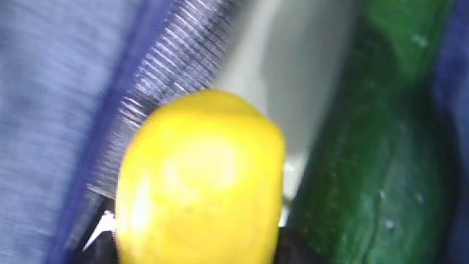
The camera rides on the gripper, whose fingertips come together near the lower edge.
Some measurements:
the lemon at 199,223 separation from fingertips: 2 cm
